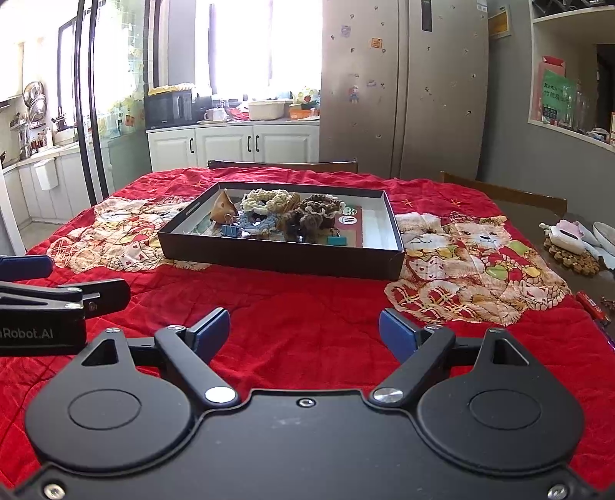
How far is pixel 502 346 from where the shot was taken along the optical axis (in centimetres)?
7.3

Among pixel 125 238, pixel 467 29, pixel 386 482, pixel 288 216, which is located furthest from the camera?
pixel 467 29

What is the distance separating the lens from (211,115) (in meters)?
1.896

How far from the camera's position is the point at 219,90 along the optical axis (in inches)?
83.21

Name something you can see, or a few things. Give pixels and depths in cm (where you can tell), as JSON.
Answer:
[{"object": "blue binder clip", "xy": [231, 231]}, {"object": "teal binder clip", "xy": [337, 240]}, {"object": "cream scrunchie", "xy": [265, 200], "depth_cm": 44.8}, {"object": "black shallow box", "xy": [277, 258], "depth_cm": 34.1}, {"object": "brown scrunchie", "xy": [321, 206], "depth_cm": 38.5}]

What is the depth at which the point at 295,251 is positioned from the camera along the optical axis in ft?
1.091

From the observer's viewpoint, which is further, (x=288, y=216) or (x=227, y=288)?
(x=288, y=216)

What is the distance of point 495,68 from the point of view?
1.109 m

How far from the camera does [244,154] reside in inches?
74.59

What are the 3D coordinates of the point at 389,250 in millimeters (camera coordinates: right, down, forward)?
(95, 10, 317)

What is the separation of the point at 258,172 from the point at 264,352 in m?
0.549

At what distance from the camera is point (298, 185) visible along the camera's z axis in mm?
519

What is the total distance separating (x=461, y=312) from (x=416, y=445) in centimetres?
28.0

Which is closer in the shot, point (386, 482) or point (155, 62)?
point (386, 482)

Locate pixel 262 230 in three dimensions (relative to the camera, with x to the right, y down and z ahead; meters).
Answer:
(-0.061, -0.016, 0.401)

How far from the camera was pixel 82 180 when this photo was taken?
1.930 m

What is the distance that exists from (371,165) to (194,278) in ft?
4.323

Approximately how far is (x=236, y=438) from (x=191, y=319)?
25.6 centimetres
